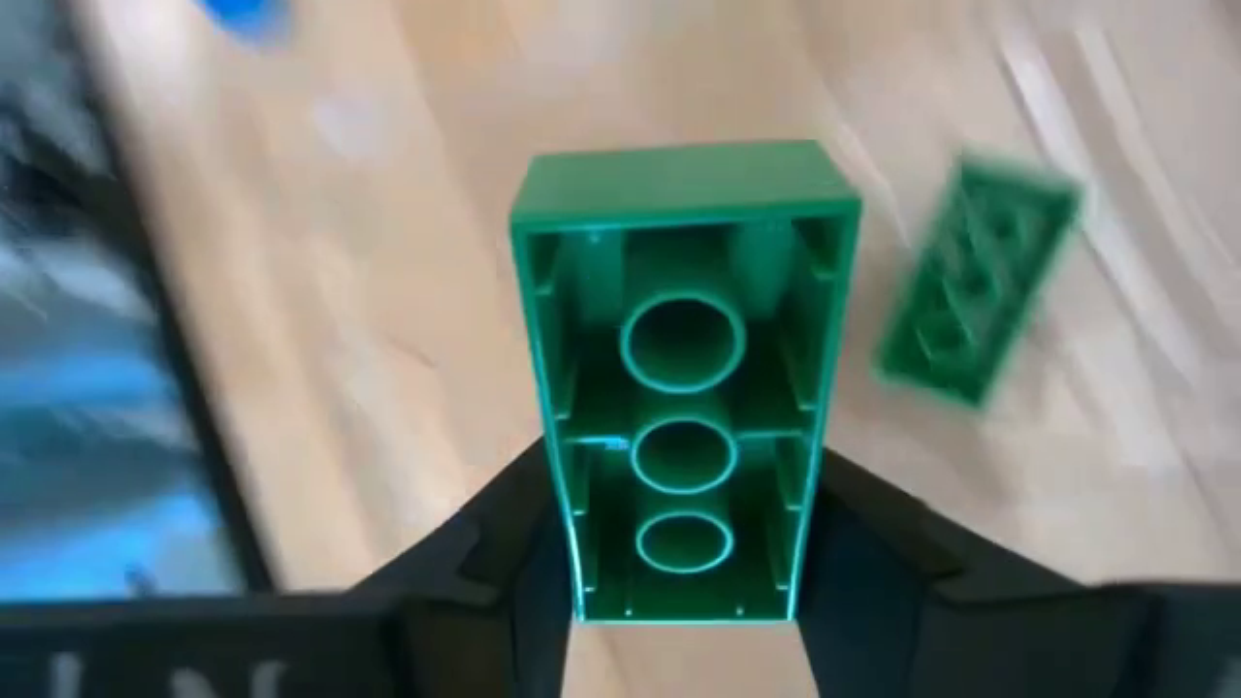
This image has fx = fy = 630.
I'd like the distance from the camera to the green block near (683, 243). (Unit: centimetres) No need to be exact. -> About 7 cm.
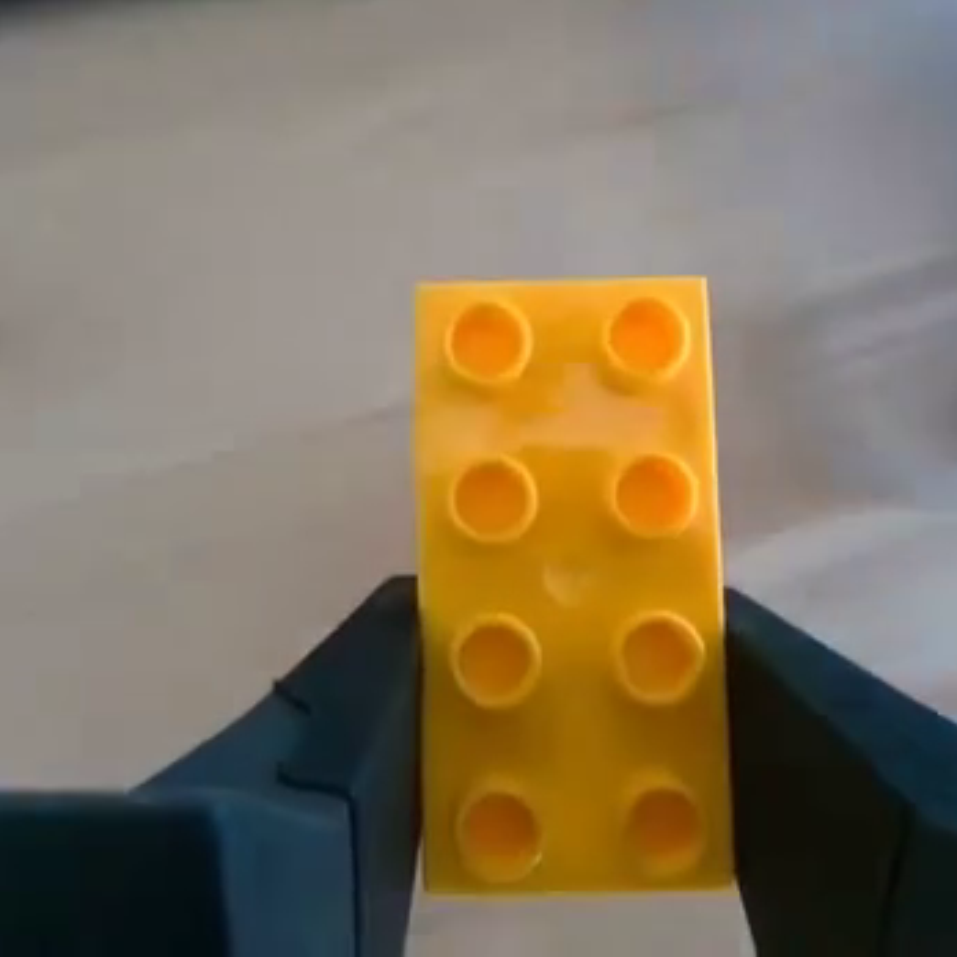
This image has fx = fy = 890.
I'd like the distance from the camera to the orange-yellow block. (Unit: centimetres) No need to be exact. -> About 9 cm.
